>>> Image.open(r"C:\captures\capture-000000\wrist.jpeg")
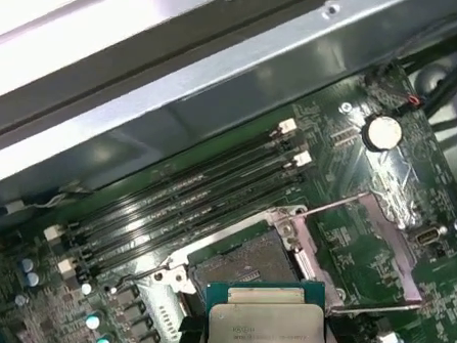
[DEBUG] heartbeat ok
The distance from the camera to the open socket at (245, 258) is 9.7 inches.
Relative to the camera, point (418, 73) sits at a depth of 10.5 inches.
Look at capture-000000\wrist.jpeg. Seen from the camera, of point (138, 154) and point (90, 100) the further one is point (138, 154).
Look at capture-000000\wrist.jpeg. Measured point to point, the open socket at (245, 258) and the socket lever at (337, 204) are 2.6 inches apart.
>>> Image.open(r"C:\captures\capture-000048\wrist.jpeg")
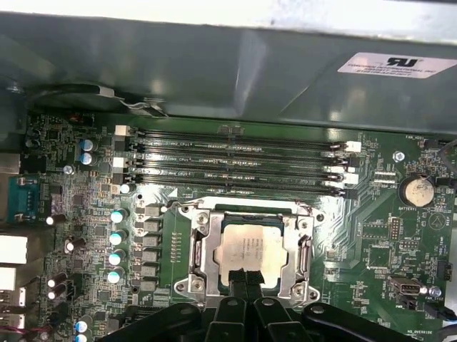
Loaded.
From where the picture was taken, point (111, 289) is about 7.9 inches away.
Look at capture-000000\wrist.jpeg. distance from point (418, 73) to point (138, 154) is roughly 7.5 inches
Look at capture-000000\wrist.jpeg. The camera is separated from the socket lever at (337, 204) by 9.8 inches.
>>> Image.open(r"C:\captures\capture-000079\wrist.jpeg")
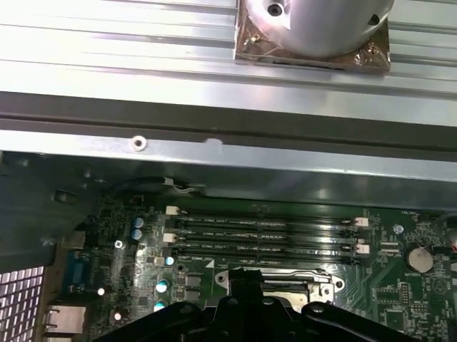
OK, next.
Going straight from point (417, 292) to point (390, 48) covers 9.5 inches.
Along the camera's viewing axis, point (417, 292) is 9.0 inches out.
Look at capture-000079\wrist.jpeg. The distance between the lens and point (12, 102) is 3.5 inches.
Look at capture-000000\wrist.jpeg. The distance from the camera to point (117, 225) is 9.8 inches.
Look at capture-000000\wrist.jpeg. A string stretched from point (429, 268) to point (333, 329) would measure 5.8 inches.
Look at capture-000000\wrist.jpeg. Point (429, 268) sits 9.7 inches from the camera.
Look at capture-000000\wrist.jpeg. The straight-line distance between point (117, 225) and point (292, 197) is 4.3 inches.
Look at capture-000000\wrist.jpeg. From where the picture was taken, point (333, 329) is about 5.2 inches away.
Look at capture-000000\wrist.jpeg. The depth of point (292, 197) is 9.8 inches.
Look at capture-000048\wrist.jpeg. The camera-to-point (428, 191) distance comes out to 7.7 inches.
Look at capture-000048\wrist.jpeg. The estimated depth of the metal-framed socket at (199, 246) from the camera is 7.7 inches.
